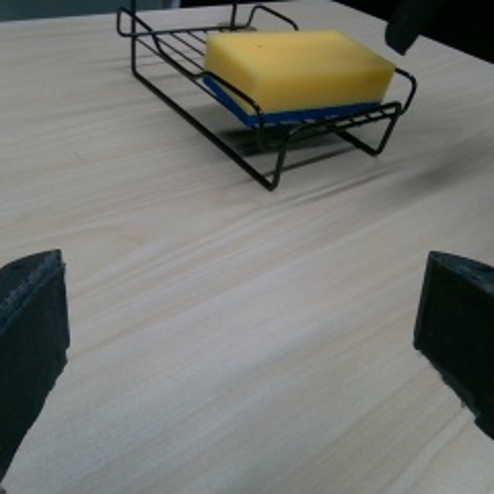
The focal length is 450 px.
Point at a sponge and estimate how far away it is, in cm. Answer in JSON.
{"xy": [311, 75], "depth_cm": 27.4}
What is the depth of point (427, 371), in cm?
20.5
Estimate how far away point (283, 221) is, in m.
0.272
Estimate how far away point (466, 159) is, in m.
0.352
